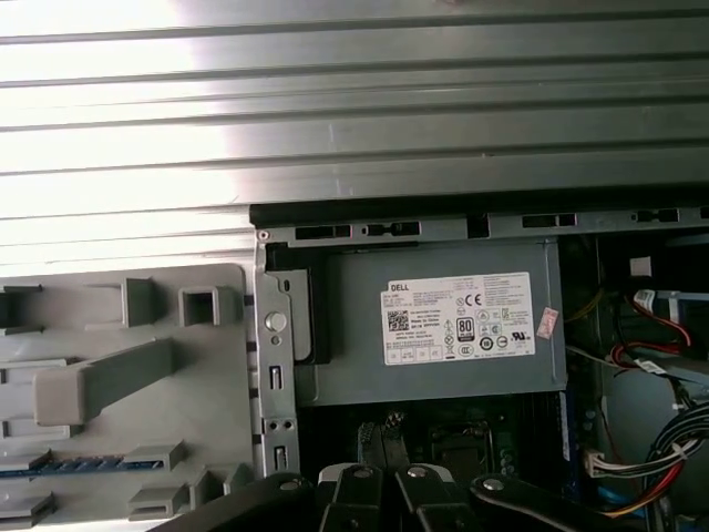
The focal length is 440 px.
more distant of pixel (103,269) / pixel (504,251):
Pixel (103,269)
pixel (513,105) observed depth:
39 centimetres
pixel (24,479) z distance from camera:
36 centimetres
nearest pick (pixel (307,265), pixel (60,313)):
Pixel (307,265)
